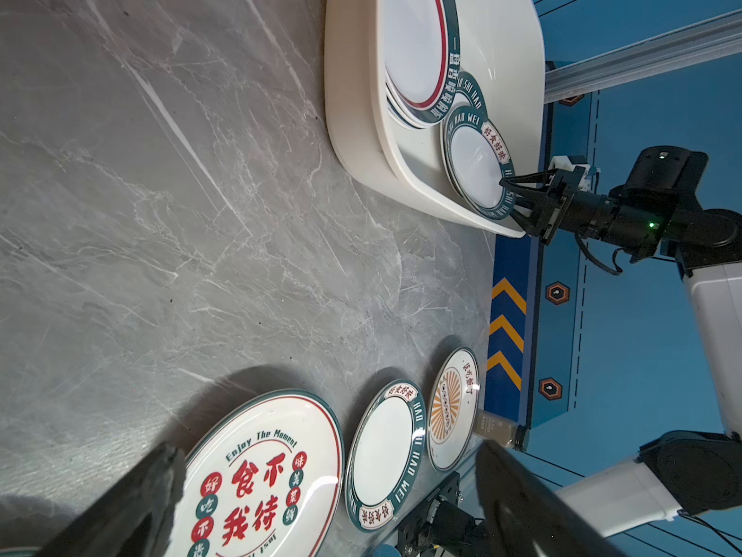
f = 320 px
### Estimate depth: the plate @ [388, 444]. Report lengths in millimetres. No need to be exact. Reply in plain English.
443 mm from the camera.

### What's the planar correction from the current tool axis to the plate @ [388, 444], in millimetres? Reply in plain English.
It's 88 mm to the right and 304 mm down.

